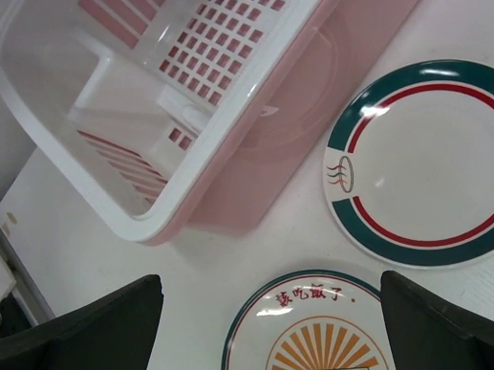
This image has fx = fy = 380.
- Operator question: is the plate at (440,157) to the gripper's left in this view?
A. Yes
B. No
- B.
- what is distance of the plate at (440,157) to the camera
A. 15 centimetres
B. 32 centimetres
- B.
